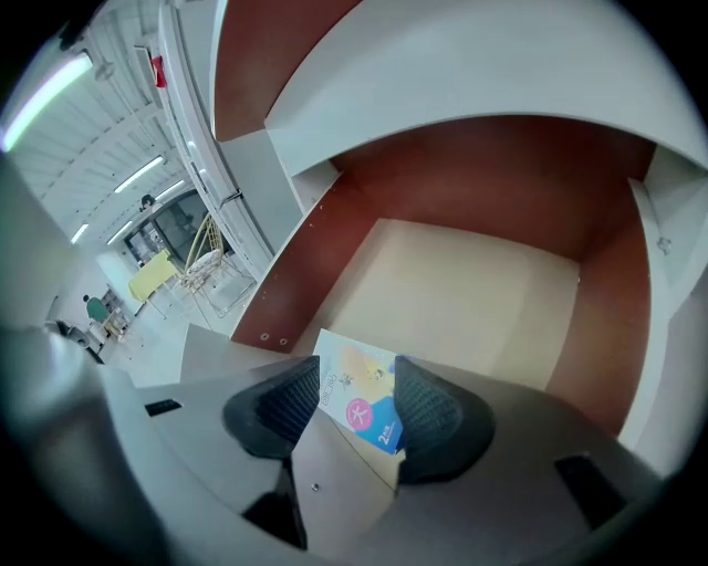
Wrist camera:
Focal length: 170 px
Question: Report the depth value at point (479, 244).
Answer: 158 mm

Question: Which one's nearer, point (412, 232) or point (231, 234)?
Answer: Point (412, 232)

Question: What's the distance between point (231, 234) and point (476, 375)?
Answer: 1149 mm

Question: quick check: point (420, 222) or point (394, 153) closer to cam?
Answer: Point (394, 153)

